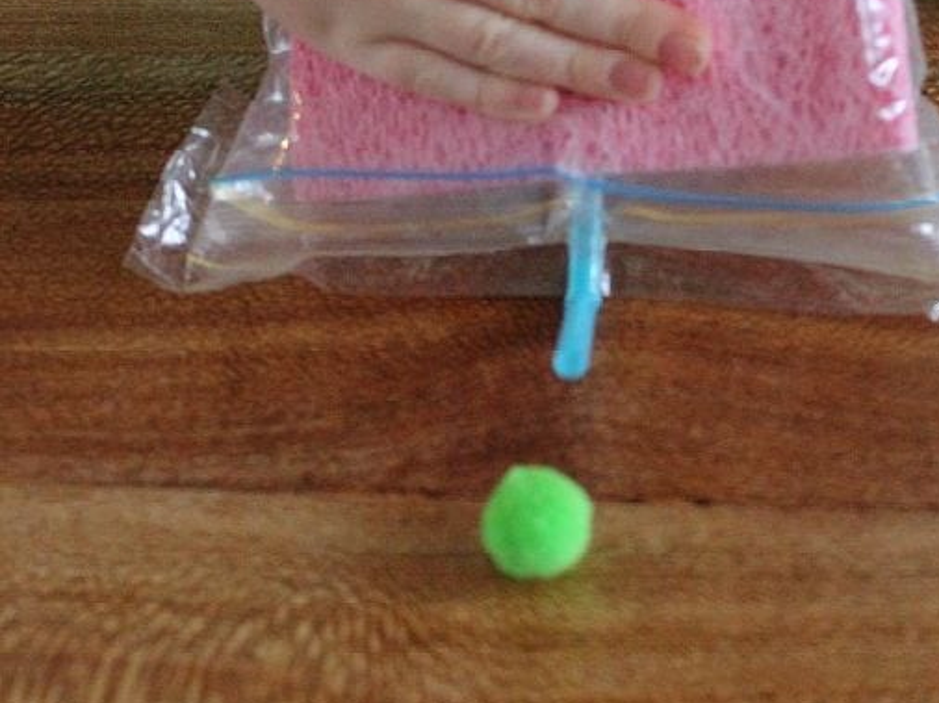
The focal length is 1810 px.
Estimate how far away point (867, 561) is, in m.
0.350
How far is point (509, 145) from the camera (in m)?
0.418
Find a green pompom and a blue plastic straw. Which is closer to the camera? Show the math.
Green pompom: pixel (537, 524), depth ≈ 34.7 cm
Blue plastic straw: pixel (581, 284), depth ≈ 40.4 cm
Depths: 34.7 < 40.4
Closer to the camera: green pompom
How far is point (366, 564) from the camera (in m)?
0.355
